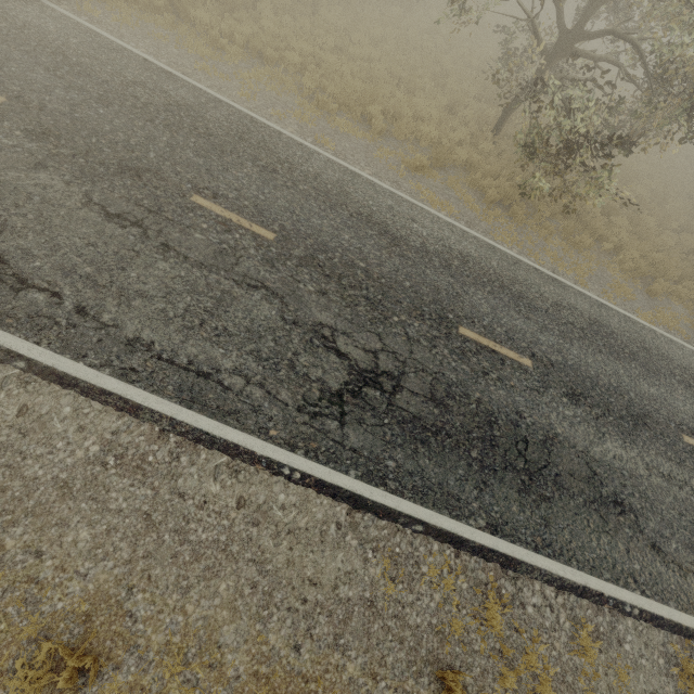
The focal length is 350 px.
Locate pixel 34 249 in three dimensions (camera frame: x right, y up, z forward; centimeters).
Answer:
(-451, 140, 501)

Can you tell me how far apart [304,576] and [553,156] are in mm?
11724

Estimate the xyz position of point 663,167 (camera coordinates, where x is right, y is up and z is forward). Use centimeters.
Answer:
(1741, 988, 1911)

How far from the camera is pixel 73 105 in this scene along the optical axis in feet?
21.5

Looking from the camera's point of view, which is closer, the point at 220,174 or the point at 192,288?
the point at 192,288

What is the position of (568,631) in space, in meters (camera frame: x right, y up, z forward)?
(3.29, -4.22, 5.15)

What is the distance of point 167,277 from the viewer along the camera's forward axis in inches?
216

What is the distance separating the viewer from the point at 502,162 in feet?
38.4

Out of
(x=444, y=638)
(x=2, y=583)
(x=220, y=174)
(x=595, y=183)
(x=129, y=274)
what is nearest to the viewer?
(x=2, y=583)

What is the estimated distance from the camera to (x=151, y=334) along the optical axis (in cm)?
500

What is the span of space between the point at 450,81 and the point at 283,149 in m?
9.80

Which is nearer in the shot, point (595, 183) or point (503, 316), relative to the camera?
point (503, 316)

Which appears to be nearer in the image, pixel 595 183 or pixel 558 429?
pixel 558 429

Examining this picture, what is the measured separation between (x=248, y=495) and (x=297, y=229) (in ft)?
16.1

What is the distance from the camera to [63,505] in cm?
394

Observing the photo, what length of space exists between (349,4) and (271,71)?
8.85 m

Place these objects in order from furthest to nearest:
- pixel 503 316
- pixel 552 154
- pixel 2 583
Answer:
pixel 552 154 → pixel 503 316 → pixel 2 583

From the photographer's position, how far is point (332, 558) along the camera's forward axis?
4.58 meters

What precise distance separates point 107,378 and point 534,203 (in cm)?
1288

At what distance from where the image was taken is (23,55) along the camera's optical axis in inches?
266

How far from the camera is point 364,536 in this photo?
4832 mm

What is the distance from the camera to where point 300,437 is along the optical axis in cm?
504

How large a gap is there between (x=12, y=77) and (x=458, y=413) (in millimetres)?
10155
